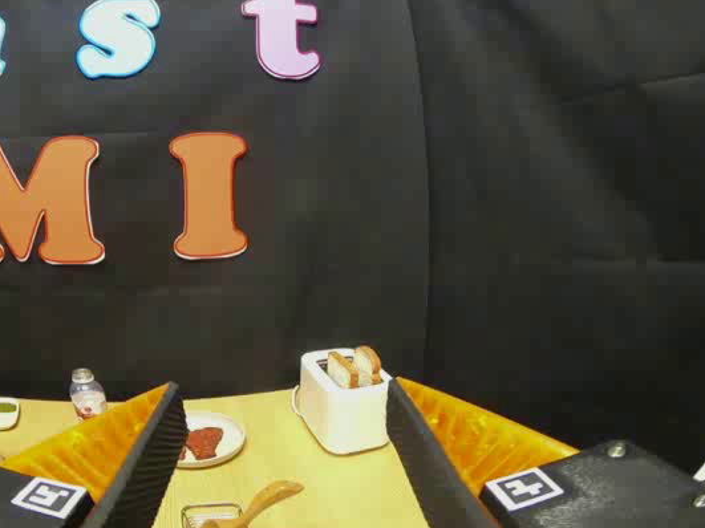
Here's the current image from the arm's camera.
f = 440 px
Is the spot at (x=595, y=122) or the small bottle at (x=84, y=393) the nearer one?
the small bottle at (x=84, y=393)
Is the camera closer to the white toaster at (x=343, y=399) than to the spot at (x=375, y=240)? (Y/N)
Y
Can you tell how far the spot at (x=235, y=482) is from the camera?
about 56.9 centimeters
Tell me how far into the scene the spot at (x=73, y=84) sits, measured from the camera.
about 67.3 centimeters
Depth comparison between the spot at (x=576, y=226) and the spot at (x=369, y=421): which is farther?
the spot at (x=576, y=226)
